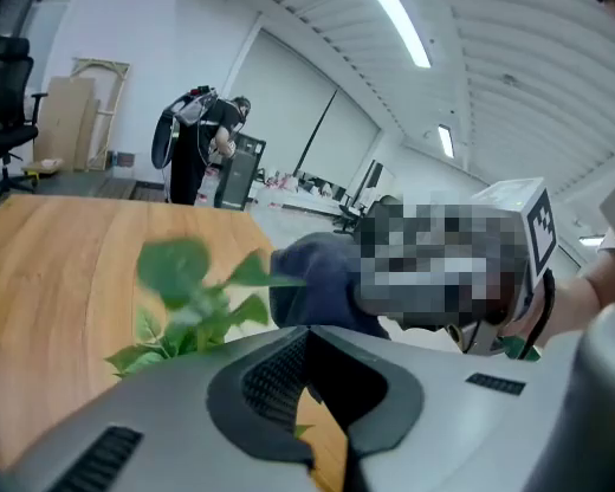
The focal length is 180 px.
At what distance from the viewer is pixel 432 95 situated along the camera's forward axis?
2.059m

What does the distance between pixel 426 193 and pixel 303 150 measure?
366.5 centimetres

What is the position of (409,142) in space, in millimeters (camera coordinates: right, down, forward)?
(3178, -3194, 4613)

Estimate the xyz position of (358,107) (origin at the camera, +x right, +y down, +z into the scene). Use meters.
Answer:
(1.209, -3.250, 3.447)

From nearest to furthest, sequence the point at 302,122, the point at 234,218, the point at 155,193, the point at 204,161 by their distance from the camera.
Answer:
the point at 234,218 < the point at 204,161 < the point at 155,193 < the point at 302,122

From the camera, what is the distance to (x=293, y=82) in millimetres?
2399

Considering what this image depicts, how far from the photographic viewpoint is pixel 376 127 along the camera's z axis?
4126 mm

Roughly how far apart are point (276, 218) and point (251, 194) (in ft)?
2.160

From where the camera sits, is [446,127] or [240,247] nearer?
[240,247]

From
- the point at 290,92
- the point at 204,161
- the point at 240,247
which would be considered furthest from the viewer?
the point at 290,92

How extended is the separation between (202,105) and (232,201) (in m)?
1.404

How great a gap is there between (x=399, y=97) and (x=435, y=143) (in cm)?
191.3

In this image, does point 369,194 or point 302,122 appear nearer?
point 302,122

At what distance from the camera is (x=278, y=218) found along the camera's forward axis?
3292 millimetres

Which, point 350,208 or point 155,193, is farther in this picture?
point 350,208

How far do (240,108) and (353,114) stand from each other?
3.150 meters

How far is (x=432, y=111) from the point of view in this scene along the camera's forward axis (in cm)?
254.7

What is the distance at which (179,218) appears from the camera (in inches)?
22.03

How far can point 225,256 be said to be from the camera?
0.522m

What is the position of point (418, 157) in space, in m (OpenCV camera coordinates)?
(3.378, -2.672, 4.597)

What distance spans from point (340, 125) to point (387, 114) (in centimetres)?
152.6

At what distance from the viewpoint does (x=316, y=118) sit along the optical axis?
10.238 ft

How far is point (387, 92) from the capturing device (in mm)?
2817
